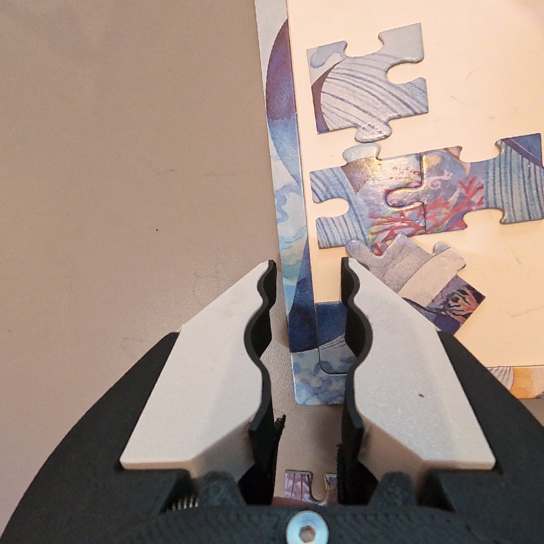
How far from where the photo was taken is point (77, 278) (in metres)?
0.185

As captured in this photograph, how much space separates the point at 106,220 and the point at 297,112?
0.105 metres

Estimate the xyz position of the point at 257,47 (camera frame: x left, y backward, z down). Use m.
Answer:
(0.005, -0.157, -0.096)

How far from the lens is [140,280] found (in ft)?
0.580

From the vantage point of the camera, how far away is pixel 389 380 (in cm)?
7.4

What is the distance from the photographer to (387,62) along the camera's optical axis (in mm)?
143

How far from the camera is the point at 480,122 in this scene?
136mm

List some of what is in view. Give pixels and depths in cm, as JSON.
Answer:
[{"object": "jigsaw board", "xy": [519, 104], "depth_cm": 13.1}]

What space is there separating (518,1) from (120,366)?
0.238 m

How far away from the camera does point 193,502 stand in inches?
2.50

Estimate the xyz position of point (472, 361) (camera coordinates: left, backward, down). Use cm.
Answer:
(-5.0, -7.7, 2.2)

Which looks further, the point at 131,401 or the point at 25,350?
the point at 25,350

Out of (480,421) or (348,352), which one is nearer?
(480,421)

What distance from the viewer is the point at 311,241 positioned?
0.156m

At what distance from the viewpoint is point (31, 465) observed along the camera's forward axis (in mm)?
200

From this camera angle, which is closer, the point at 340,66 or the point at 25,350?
the point at 340,66

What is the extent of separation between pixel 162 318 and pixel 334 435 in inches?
4.03

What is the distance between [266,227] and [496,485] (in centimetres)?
12.9
